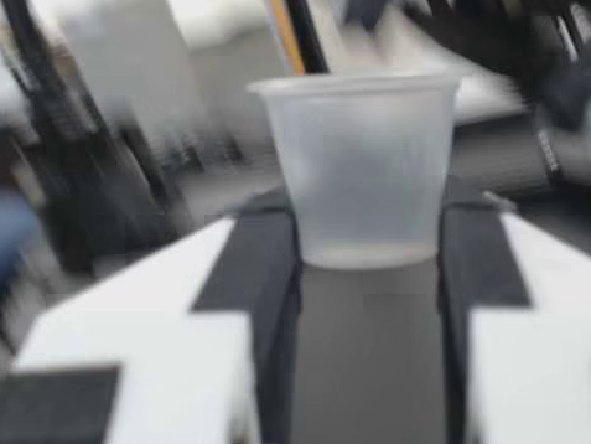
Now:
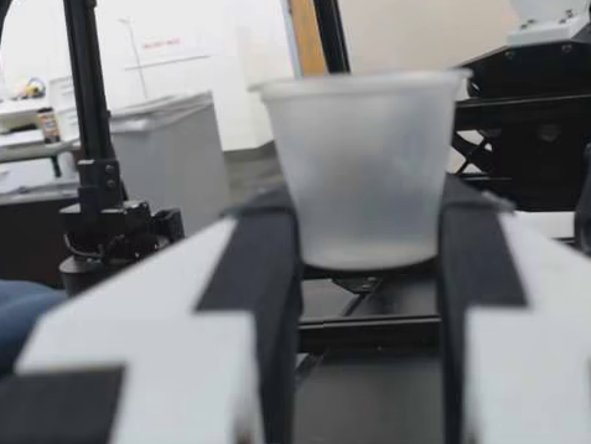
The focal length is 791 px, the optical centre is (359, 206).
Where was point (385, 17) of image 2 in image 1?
out of view
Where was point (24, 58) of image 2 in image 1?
out of view
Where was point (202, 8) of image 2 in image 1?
out of view
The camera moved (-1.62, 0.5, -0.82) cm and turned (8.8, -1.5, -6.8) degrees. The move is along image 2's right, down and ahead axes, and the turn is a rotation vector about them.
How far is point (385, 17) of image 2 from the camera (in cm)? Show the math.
In image 1: out of view, so can't triangulate
Estimated depth ~ 321.4 cm
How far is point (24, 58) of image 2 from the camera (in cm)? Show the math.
In image 1: out of view, so can't triangulate
Estimated depth ~ 434.3 cm
